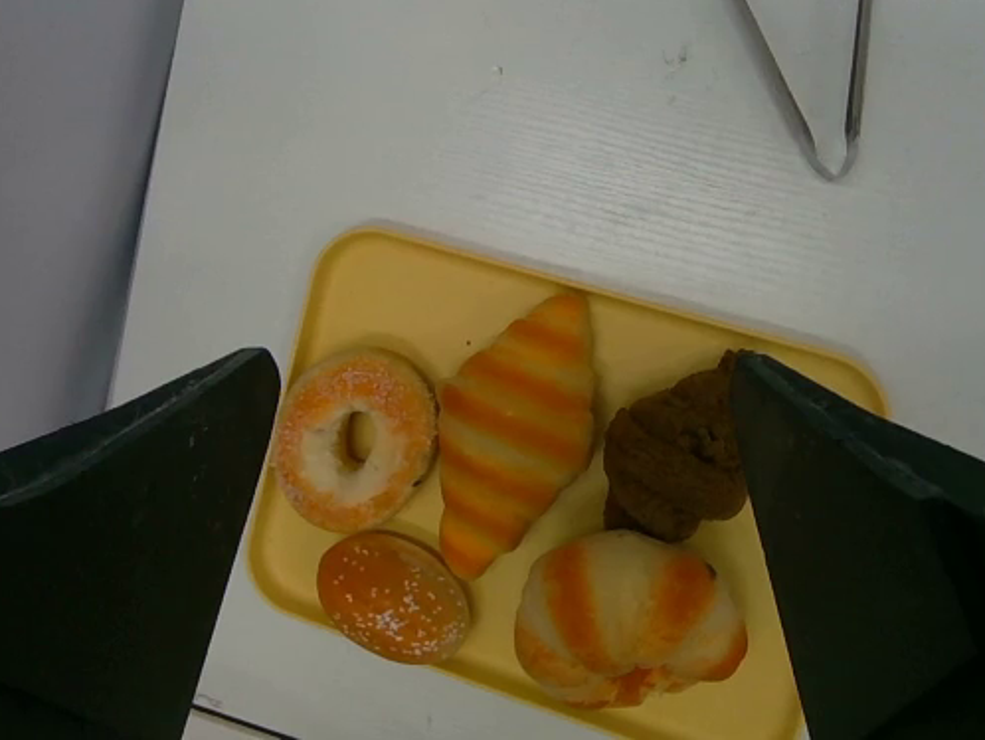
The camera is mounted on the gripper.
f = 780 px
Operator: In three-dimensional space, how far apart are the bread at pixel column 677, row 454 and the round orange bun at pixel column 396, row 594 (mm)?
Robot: 156 millimeters
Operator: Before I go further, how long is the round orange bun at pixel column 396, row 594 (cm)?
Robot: 8.5 centimeters
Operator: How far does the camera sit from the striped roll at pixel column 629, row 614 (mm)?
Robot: 334 millimeters
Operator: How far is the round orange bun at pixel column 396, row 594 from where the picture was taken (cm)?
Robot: 38.1 centimeters
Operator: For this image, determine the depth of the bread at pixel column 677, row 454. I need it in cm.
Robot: 35.1 centimeters
